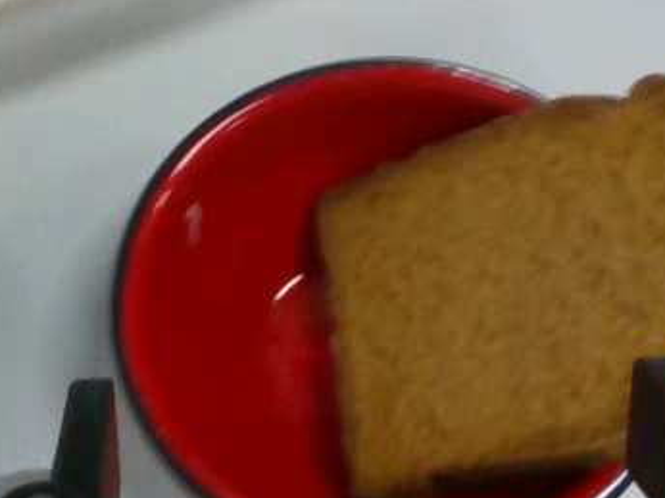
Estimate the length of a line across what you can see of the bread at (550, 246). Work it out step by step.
Actual size ~ 9.9 cm
Opposite edges: (527, 111), (588, 463)
Apparent size = sqrt((588 - 527)**2 + (463 - 111)**2) = 357 px
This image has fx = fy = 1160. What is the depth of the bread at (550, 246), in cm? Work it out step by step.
Depth = focal length * actual size / apparent size = 1160 * 9.9 / 357 = 32.2 cm
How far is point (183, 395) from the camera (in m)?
0.341
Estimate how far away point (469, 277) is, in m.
0.337
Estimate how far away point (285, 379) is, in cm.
38.2
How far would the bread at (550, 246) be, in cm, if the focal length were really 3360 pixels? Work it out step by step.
Depth = focal length * actual size / apparent size = 3360 * 9.9 / 357 = 93.2 cm
